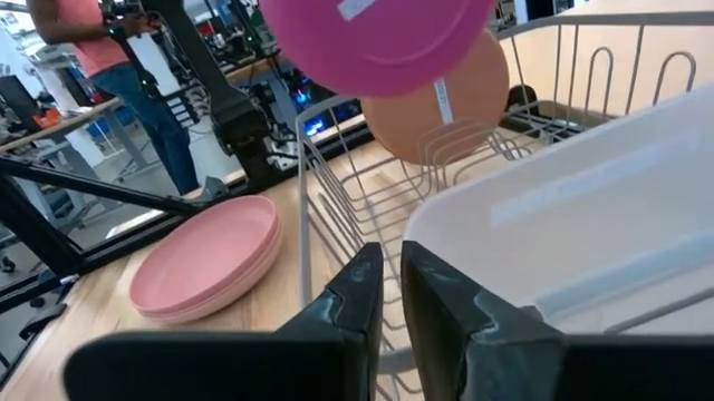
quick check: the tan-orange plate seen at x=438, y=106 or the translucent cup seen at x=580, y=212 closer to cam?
The translucent cup
